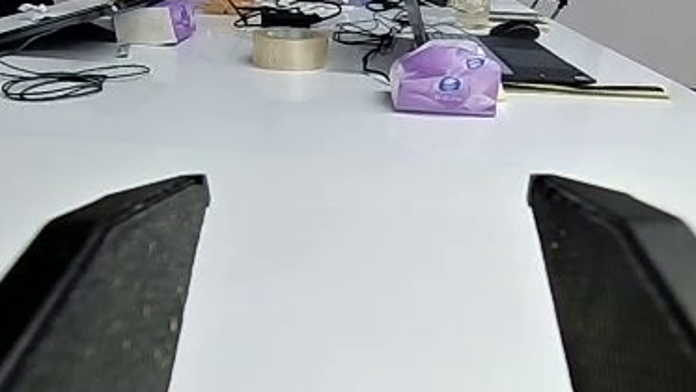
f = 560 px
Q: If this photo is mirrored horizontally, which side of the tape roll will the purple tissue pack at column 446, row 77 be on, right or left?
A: left
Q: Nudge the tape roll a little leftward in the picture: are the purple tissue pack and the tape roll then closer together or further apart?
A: further apart
